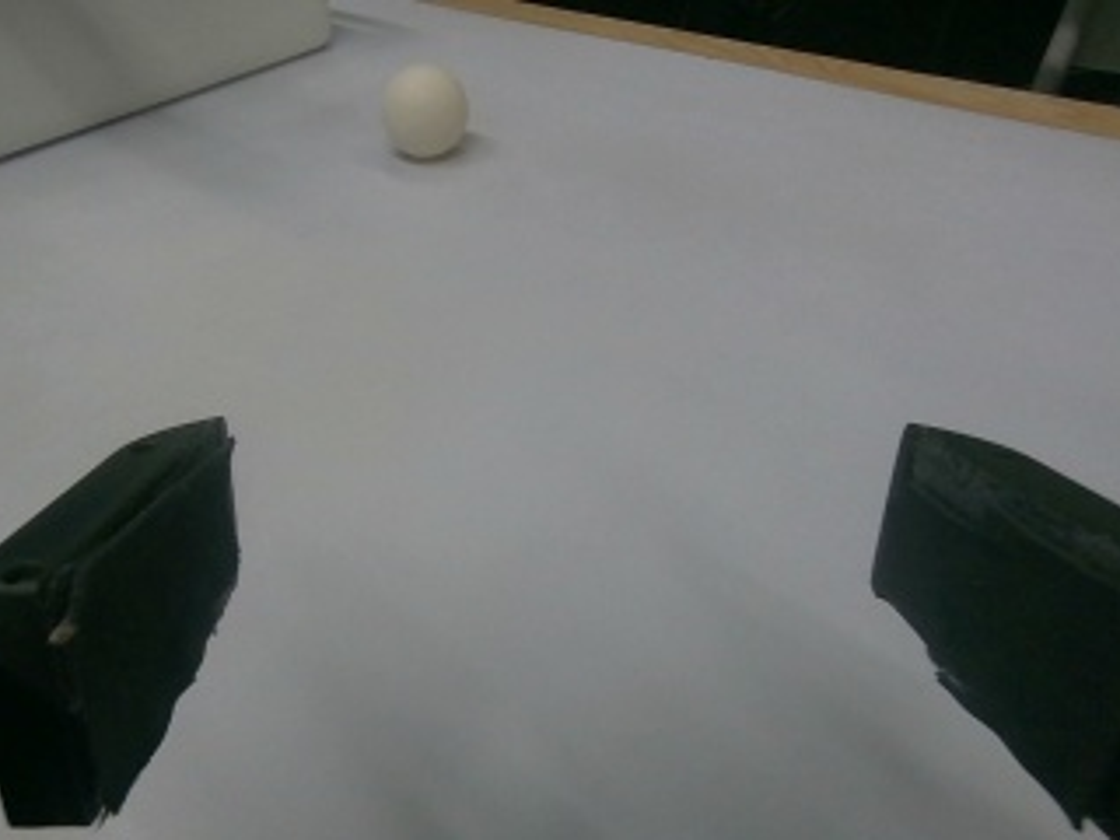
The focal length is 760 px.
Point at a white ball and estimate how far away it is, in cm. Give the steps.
Location: (425, 103)
Edges: (427, 64), (427, 159)
Size in the image = 159 − 64 = 95 px
Actual size ≈ 4.0 cm
Distance from the camera = focal length × actual size ÷ size in the image = 760 × 4.0 ÷ 95 = 32.0 cm
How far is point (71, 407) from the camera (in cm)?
24.1
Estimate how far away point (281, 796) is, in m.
0.148
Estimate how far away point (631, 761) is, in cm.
14.8
